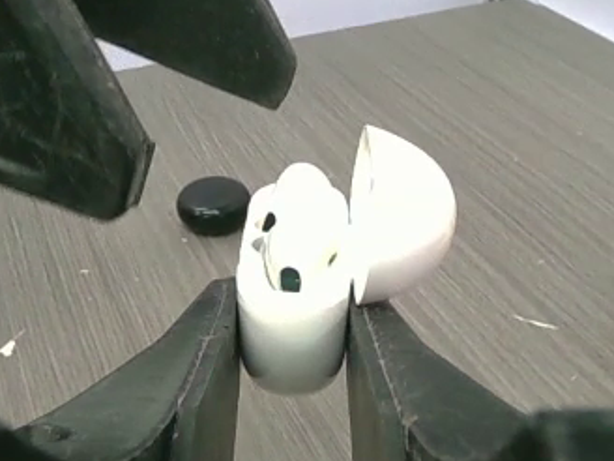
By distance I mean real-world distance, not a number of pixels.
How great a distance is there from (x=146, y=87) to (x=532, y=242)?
1.188ft

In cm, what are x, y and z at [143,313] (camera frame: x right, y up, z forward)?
(-9.3, -4.7, 42.1)

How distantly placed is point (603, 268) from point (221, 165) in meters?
0.27

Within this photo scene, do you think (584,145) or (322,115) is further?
(322,115)

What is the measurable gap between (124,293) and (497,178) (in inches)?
10.76

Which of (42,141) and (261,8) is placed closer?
(42,141)

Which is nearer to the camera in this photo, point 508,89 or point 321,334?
point 321,334

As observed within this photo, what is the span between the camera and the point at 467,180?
1.734ft

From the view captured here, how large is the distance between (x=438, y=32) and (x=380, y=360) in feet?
2.26

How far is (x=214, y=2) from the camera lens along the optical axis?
0.532 ft

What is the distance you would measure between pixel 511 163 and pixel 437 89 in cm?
12.9

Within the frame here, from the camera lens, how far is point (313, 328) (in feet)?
0.41

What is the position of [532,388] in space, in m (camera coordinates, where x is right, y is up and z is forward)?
(0.115, -0.080, 0.377)

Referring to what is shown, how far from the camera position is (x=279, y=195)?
0.14 m

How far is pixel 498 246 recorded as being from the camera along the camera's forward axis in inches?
18.45

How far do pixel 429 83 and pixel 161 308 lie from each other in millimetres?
346

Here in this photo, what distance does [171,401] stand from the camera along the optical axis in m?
0.09

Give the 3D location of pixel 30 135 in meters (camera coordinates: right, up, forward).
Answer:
(-0.037, 0.013, 0.099)

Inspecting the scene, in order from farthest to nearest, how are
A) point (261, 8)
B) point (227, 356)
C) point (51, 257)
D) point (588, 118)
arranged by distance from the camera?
point (588, 118)
point (51, 257)
point (261, 8)
point (227, 356)

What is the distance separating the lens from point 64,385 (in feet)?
1.24

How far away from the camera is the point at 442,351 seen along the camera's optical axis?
39.8 cm

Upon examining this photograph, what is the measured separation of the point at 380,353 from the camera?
0.10m

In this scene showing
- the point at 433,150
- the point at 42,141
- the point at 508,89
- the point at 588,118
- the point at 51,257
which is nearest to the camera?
the point at 42,141
